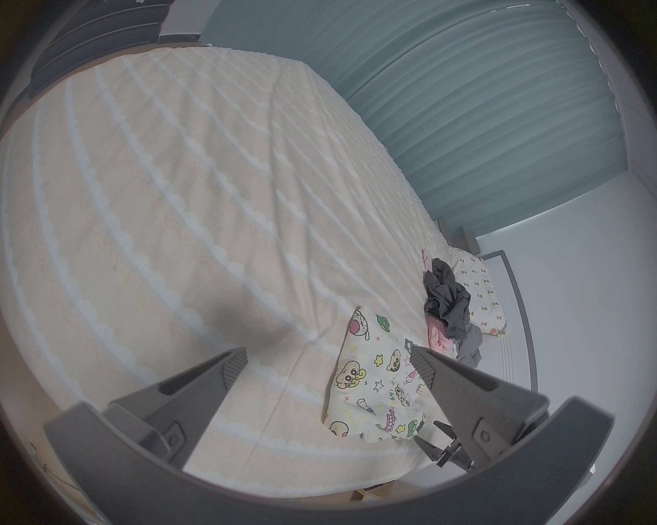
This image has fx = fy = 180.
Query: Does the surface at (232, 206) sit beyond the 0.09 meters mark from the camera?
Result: yep
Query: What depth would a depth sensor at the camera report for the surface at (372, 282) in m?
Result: Close to 0.397 meters.
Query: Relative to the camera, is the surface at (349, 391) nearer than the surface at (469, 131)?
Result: yep
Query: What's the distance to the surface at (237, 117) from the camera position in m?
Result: Close to 0.271 meters.
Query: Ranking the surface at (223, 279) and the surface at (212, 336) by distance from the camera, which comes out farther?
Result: Farther: the surface at (223, 279)
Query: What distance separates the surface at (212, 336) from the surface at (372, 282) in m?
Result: Around 0.328 meters, point to point.
